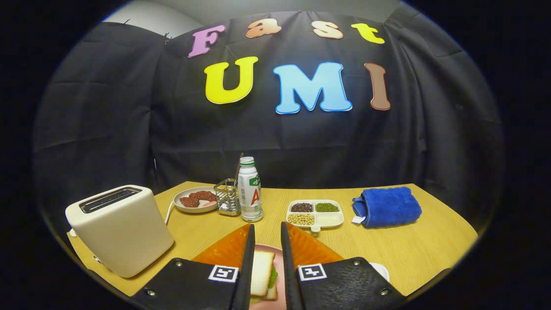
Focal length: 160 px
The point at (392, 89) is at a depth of 63.8 cm.
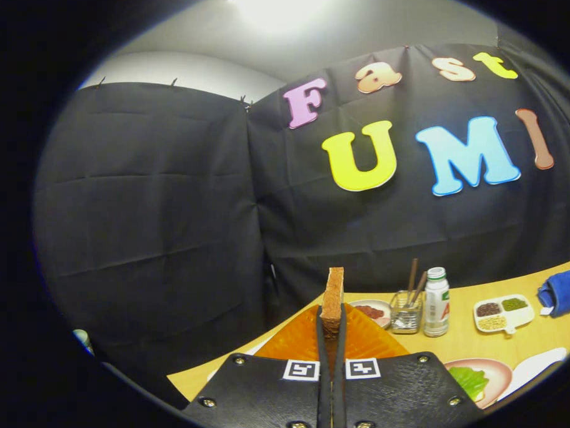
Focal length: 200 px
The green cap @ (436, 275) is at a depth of 30.5 cm.
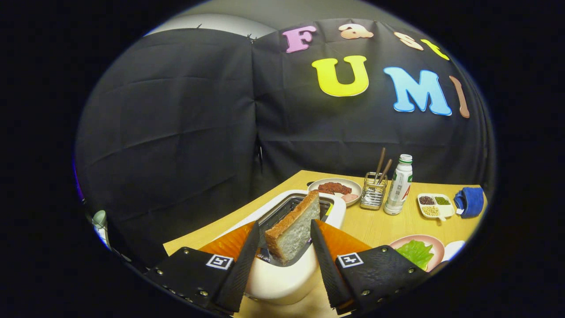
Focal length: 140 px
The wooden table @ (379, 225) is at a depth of 31.1 cm.
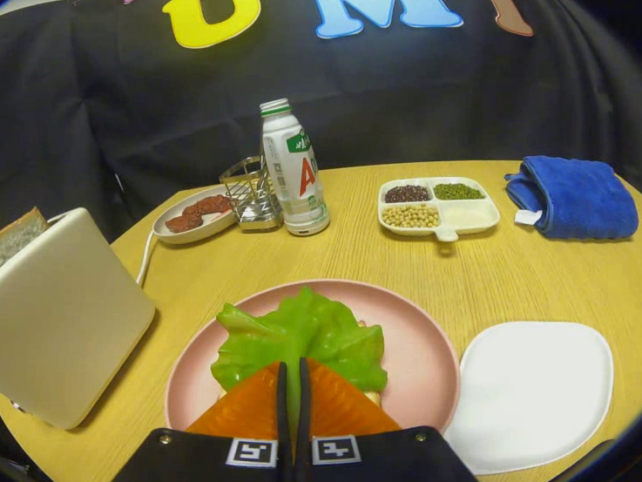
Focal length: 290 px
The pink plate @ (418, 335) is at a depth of 19.0 cm.
